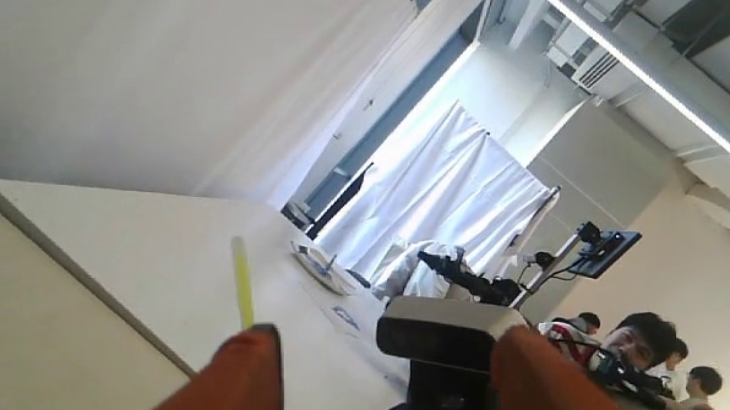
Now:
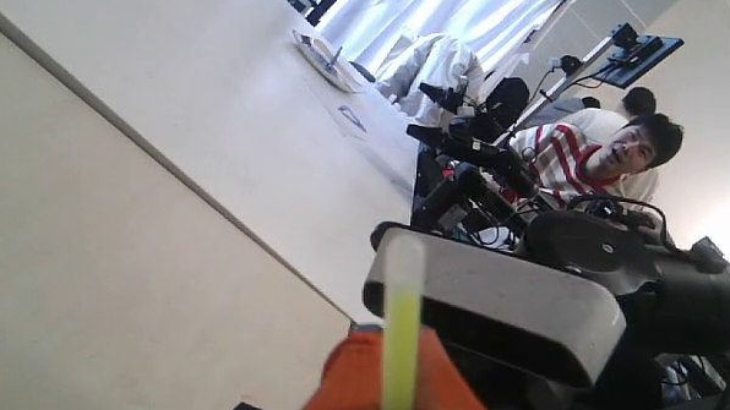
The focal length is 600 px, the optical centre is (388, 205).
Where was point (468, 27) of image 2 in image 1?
[455, 234]
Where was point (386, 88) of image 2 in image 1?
[380, 292]
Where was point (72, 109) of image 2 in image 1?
[91, 308]
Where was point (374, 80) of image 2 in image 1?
[369, 285]
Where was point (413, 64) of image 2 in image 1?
[405, 269]
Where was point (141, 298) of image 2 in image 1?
out of view
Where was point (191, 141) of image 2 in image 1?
[192, 335]
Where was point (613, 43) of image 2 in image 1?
[580, 239]
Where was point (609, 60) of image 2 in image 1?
[580, 254]
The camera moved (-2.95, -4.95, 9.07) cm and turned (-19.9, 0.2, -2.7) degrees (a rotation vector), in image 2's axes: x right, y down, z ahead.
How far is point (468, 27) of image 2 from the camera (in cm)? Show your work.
Match in image 1: (455, 234)
Lens distortion: small
With the camera's turn undone = (455, 234) rotated by (19.9, -0.2, 2.7) degrees = (459, 23)
Disparity in x = 459 - 468 = -9 px, too small to triangulate
Depth ~ 307.7 cm
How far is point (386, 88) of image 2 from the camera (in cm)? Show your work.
Match in image 1: (380, 292)
Lens distortion: small
With the camera's turn undone = (380, 292) rotated by (19.9, -0.2, 2.7) degrees = (379, 81)
Disparity in x = 379 - 386 = -7 px, too small to triangulate
Depth ~ 250.9 cm
